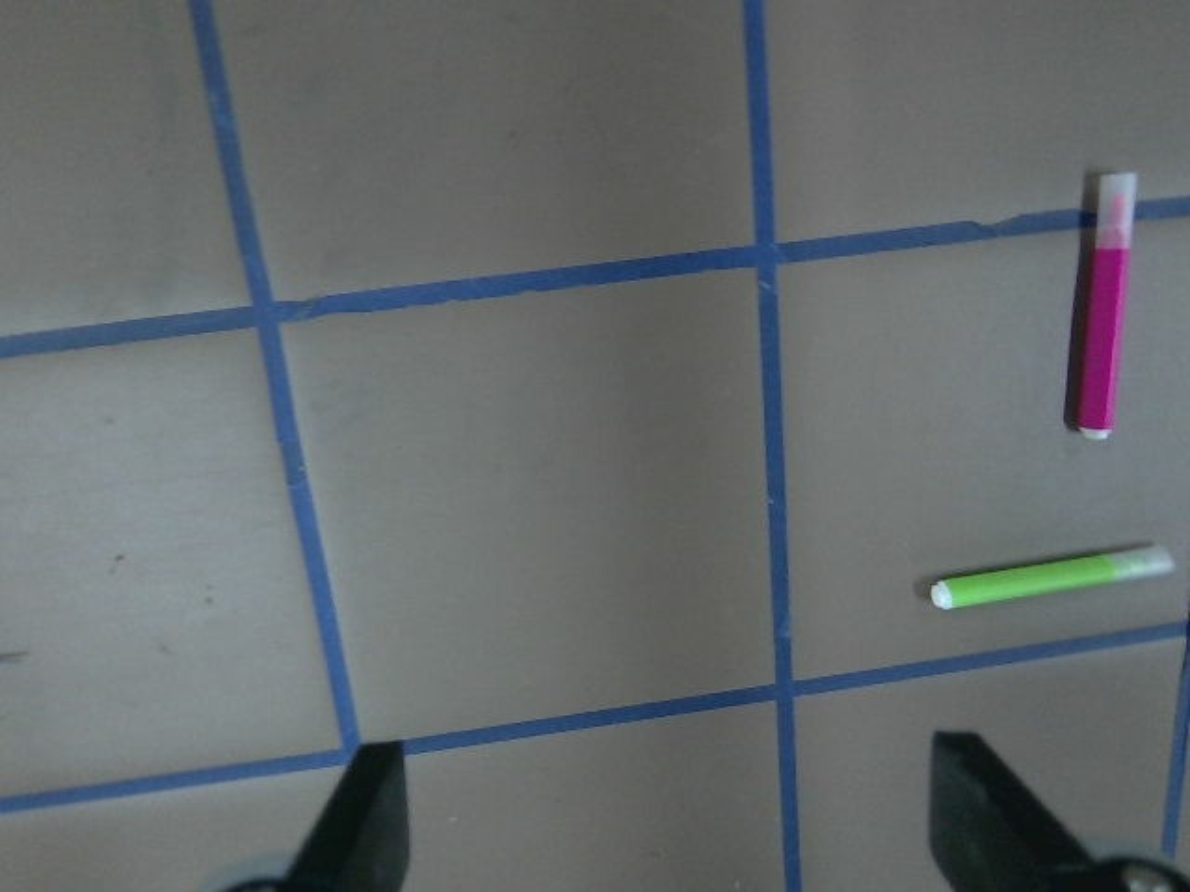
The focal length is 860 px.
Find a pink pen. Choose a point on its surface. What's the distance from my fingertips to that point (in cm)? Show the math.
Where the fingertips would meet: pixel (662, 757), depth ~ 16.0 cm
Pink pen: pixel (1118, 186), depth ~ 41.3 cm
Forward = object depth - fingertip depth = 41.3 - 16.0 = 25.3 cm
Right of the fingertips ~ 23.7 cm
Down from the fingertips ~ -18.2 cm
Total distance = sqrt(forward**2 + right**2 + down**2) = sqrt(25.3**2 + 23.7**2 + (-18.2)**2) = 39.2 cm
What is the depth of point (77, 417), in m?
0.407
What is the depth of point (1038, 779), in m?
0.516
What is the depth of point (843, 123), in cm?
40.3
